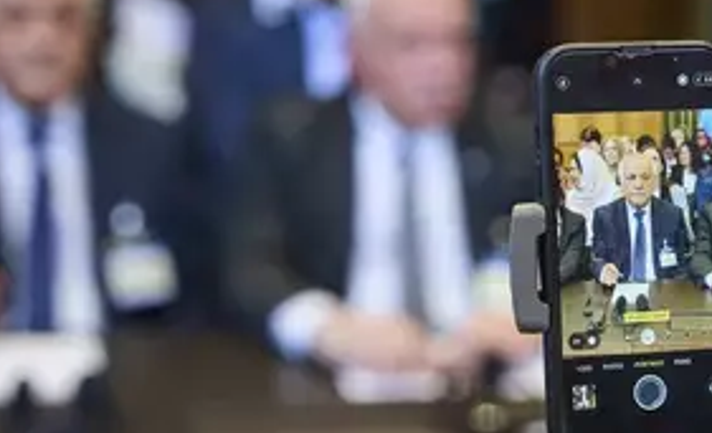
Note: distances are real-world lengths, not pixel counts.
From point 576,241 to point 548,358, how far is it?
47 mm

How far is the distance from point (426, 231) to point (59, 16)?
0.61 metres

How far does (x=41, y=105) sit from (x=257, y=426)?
97 centimetres

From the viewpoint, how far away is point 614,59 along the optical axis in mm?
815

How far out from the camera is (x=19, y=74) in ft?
9.38

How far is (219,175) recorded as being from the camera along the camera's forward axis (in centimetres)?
320

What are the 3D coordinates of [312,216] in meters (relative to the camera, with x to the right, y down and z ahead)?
(-0.06, 0.00, 2.78)

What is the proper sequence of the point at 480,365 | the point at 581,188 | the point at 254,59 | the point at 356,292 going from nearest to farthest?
the point at 581,188 < the point at 480,365 < the point at 356,292 < the point at 254,59

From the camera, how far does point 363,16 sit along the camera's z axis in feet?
9.09

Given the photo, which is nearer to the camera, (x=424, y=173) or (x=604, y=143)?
(x=604, y=143)

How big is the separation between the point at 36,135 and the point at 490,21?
3858 mm

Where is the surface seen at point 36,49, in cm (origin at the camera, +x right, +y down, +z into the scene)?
(-45, -24, 283)

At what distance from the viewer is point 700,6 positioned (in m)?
8.31

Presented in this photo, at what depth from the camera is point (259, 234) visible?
9.14ft

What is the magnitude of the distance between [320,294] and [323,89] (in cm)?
132

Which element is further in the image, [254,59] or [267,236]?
[254,59]

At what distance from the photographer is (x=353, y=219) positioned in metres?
2.76

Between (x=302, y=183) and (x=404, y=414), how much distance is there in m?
0.76

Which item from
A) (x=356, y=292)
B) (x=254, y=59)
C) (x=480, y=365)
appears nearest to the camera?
(x=480, y=365)

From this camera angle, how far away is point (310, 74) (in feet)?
12.7

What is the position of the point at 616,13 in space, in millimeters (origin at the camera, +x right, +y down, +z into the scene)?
(1131, -879, 8482)

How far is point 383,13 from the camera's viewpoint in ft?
8.98
